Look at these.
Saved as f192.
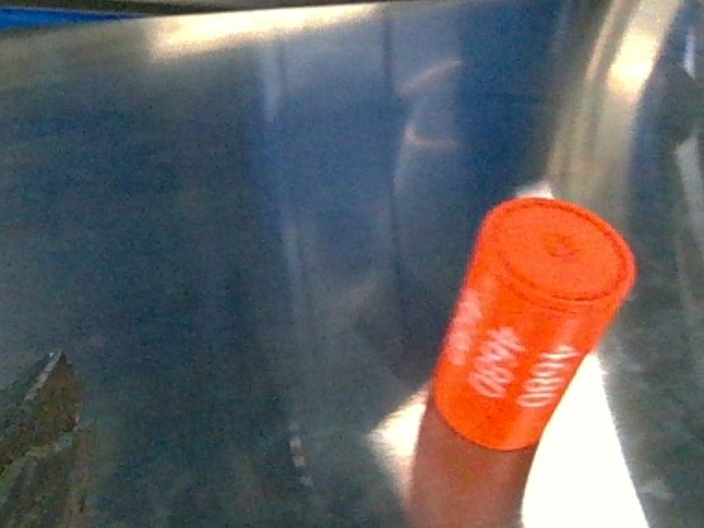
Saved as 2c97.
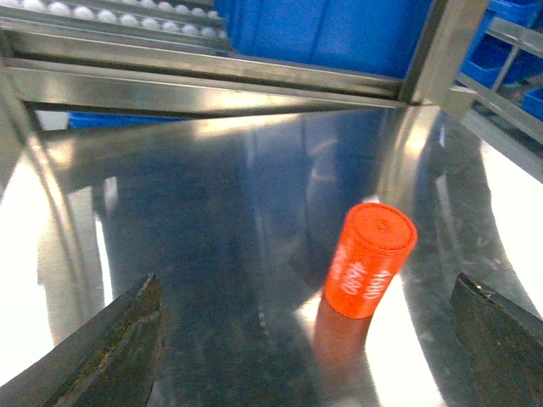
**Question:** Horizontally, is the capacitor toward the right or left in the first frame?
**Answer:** right

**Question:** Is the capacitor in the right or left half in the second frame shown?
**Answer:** right

